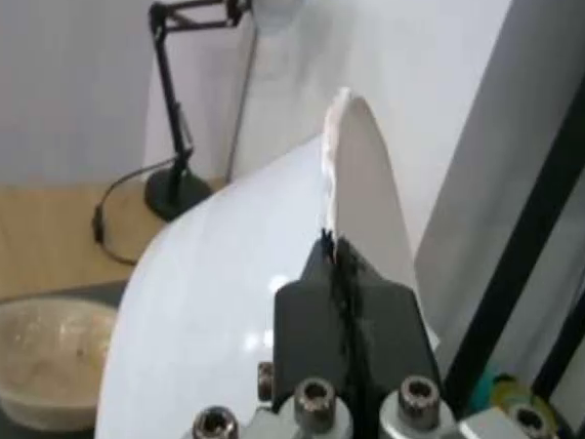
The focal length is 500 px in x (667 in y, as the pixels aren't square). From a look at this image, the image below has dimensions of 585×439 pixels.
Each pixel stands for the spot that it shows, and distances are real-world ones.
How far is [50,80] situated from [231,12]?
25.60 inches

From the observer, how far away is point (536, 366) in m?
1.287

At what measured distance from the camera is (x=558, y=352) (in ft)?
4.085

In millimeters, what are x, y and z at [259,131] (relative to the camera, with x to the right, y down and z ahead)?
(-73, -143, 1108)

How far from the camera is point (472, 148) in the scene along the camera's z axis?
2.472 ft

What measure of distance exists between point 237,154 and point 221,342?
1046 millimetres

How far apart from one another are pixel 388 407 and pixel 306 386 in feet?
0.053

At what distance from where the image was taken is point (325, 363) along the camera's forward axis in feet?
0.331

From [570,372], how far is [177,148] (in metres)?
1.335

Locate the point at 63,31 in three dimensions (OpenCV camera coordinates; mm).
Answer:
(-565, -345, 1245)

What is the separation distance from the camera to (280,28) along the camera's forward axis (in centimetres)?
83.1

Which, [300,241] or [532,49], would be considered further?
[532,49]

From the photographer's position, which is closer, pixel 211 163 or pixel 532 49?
pixel 532 49

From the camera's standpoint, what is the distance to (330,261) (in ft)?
0.449

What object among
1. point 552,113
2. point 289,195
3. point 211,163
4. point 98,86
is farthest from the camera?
point 98,86

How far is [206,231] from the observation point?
0.184 m

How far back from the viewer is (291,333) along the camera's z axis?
4.25 inches

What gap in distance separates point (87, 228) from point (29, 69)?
529 mm

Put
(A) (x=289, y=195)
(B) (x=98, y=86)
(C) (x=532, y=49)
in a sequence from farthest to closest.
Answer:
(B) (x=98, y=86)
(C) (x=532, y=49)
(A) (x=289, y=195)

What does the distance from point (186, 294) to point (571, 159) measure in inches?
28.15

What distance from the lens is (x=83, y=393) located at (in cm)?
61.3

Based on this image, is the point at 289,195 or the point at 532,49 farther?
the point at 532,49

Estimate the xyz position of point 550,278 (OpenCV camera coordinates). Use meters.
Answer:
(0.566, 0.097, 1.081)
